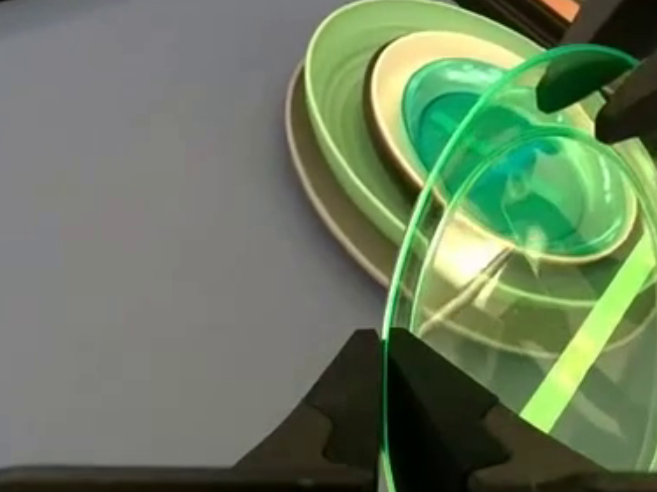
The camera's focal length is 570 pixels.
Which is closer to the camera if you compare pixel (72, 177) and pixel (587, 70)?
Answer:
pixel (587, 70)
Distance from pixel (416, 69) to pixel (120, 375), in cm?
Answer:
25.9
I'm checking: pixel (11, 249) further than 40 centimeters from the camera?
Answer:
no
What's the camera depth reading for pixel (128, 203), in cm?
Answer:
27.8
